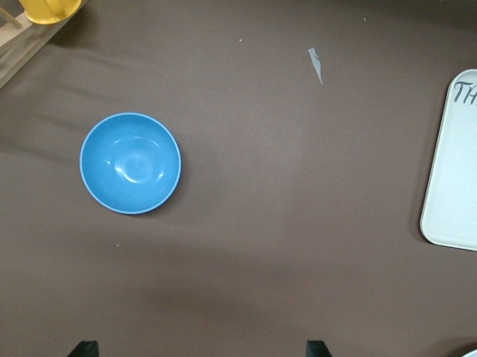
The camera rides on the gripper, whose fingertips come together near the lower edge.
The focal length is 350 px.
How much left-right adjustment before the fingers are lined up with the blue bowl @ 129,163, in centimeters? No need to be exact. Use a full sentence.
Seen from the wrist camera, the blue bowl @ 129,163 is offset from the fingertips by 13 cm to the left.
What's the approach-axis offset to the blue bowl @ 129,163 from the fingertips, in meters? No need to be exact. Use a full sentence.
Along where the gripper points, the separation between its tips and the blue bowl @ 129,163 is 0.35 m.
